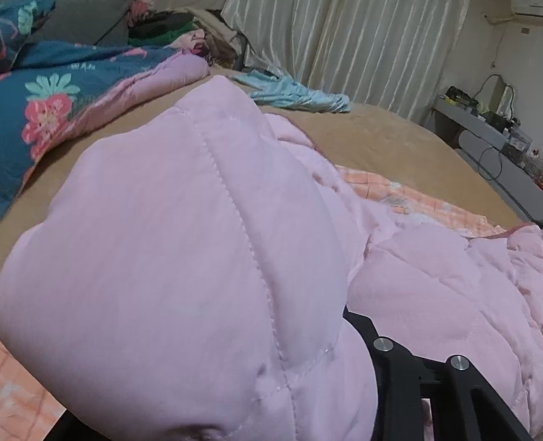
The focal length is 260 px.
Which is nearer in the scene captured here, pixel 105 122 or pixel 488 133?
pixel 105 122

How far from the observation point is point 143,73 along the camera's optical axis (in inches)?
25.79

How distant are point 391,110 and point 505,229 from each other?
2229 millimetres

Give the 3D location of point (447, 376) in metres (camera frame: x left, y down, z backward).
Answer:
(-0.054, 0.048, -0.057)

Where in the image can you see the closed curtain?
(343, 27)

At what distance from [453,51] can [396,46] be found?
0.713 m

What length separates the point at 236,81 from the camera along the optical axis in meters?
1.147

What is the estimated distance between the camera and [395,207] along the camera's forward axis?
442mm

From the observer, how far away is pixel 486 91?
1.832 meters

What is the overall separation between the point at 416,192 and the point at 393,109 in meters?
2.348

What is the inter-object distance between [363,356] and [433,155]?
106.8 centimetres

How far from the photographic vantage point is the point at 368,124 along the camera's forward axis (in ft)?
3.176

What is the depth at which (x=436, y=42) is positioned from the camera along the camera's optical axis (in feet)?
5.816

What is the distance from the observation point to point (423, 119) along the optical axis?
2.324 metres

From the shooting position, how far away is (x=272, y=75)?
6.736ft

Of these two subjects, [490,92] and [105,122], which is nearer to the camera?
[105,122]

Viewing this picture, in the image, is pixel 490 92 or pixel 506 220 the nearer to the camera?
pixel 506 220

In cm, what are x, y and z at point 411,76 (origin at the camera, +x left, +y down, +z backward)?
(-137.7, -148.2, -206.7)
